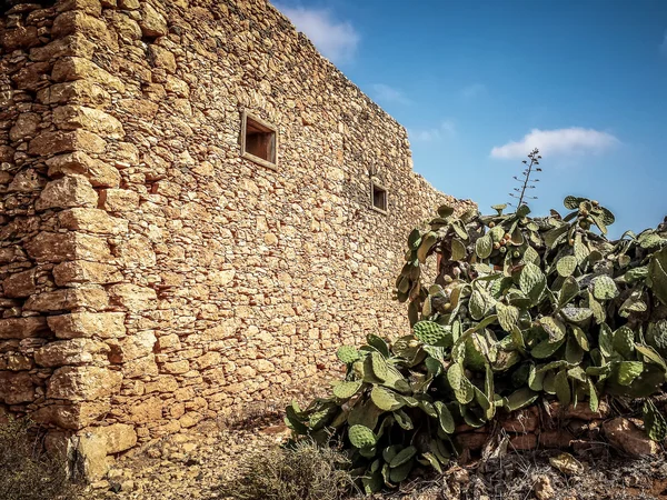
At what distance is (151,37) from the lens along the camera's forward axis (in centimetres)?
427

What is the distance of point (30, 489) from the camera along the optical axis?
293 cm

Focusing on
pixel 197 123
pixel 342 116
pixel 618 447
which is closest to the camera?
pixel 618 447

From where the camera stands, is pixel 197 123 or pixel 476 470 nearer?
pixel 476 470

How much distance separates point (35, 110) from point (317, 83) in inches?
149

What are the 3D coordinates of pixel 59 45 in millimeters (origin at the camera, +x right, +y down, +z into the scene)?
(-2099, -1571, 3730)

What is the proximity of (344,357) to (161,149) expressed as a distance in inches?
95.7

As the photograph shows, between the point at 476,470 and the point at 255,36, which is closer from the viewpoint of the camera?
the point at 476,470

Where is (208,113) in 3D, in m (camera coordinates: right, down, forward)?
(-1.22, -1.33, 4.76)

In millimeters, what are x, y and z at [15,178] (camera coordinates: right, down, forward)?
(-2462, -554, 3766)

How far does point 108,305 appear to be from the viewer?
371 centimetres

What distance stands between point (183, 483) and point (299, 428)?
0.93 meters

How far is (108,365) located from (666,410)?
3.72 metres

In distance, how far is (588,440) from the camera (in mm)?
2793

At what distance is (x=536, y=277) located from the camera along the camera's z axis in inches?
132

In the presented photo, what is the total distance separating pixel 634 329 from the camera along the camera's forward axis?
2965mm

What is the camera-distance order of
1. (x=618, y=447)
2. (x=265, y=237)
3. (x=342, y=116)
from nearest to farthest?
(x=618, y=447), (x=265, y=237), (x=342, y=116)

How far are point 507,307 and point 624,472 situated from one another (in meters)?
1.05

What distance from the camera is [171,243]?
429 centimetres

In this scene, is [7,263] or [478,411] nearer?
[478,411]

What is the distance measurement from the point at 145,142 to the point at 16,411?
2287 mm

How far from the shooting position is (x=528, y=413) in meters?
2.94

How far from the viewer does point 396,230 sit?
884 centimetres
